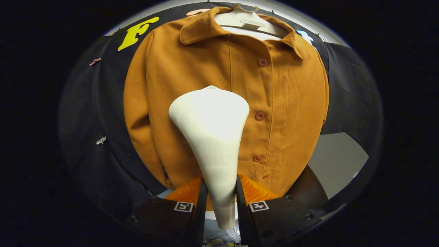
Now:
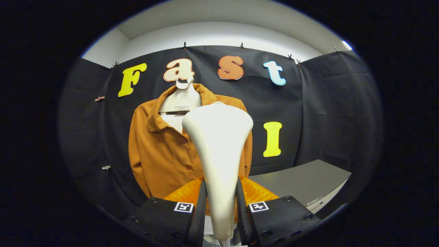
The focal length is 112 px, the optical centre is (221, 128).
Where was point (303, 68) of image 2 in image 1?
[329, 47]
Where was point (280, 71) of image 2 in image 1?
[311, 41]
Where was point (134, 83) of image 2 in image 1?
[141, 33]
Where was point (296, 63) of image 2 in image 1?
[323, 41]
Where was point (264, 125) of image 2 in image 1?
hidden
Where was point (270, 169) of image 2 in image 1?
hidden
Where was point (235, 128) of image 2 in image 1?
moved
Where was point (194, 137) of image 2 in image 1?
moved
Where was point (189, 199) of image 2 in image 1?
on the gripper
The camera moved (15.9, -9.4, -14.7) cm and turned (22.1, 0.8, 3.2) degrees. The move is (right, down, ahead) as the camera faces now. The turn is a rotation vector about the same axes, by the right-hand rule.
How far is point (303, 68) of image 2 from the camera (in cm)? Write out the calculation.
Match in image 1: (329, 47)
Lens distortion: too large to triangulate
Estimated depth ~ 77.8 cm
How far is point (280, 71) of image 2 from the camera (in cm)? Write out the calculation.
Match in image 1: (311, 41)
Lens distortion: too large to triangulate
Estimated depth ~ 80.8 cm
